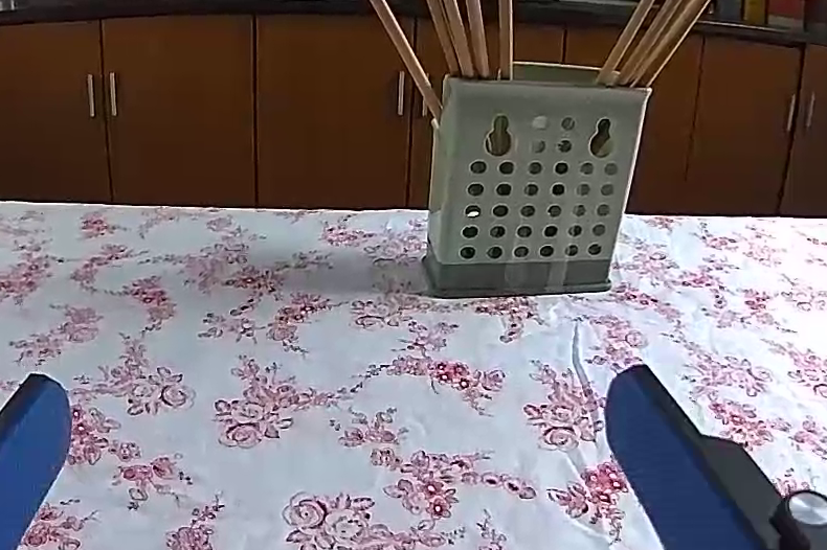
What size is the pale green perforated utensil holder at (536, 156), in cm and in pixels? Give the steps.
Actual size ~ 15.6 cm
Edges: (525, 292), (546, 63)
Size in the image = sqrt((546 - 525)**2 + (292 - 63)**2) = 230 px
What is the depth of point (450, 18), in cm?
33.8
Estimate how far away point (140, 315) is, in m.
0.375
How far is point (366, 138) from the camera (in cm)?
157.3
